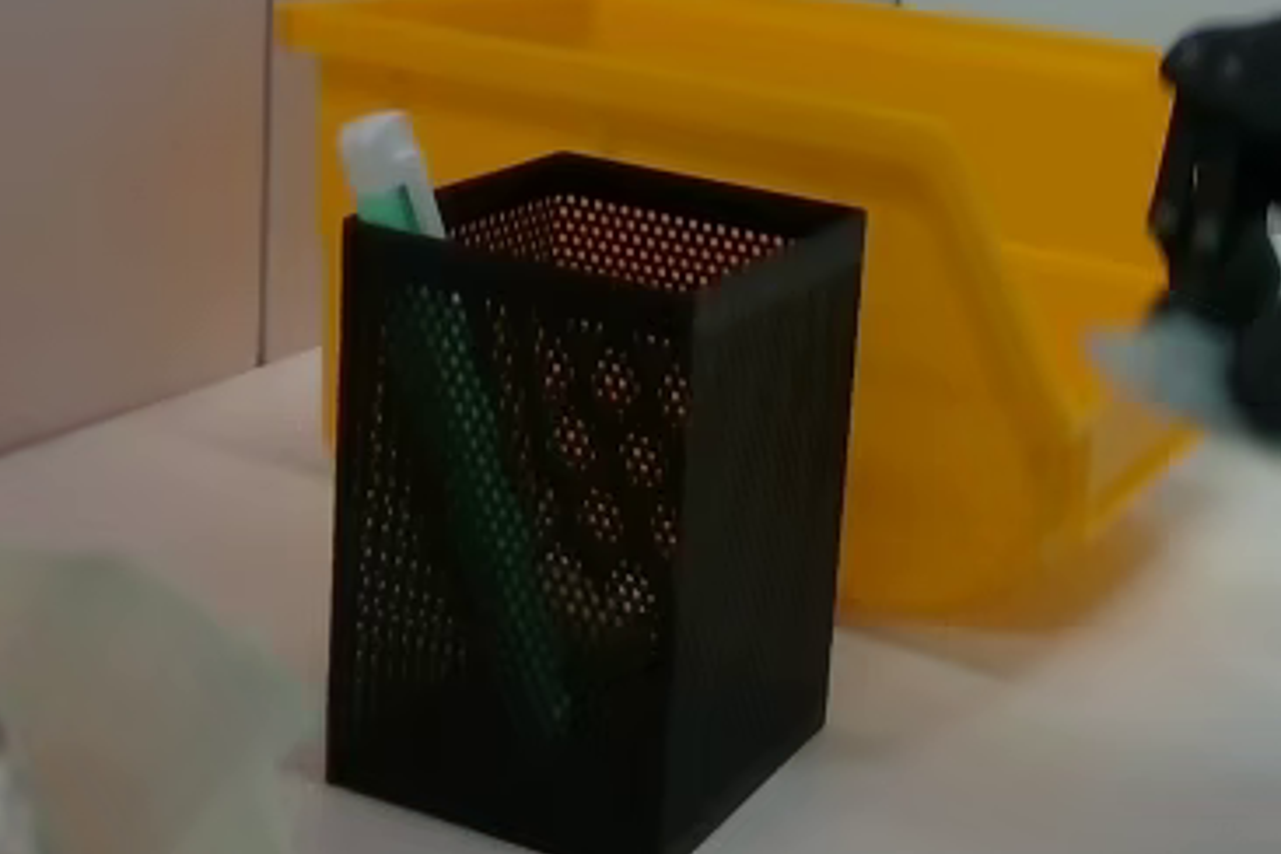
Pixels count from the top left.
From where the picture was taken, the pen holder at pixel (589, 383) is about 37 cm away.
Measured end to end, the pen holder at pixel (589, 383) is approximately 14 cm.
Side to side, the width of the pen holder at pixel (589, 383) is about 10 cm.
